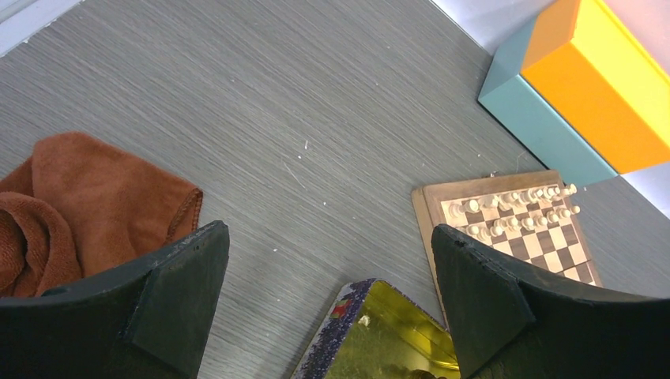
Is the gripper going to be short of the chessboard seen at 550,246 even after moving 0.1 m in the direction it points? yes
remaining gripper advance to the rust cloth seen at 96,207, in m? 0.058
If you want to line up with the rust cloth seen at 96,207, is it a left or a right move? left
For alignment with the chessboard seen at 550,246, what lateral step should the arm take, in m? right by 0.299
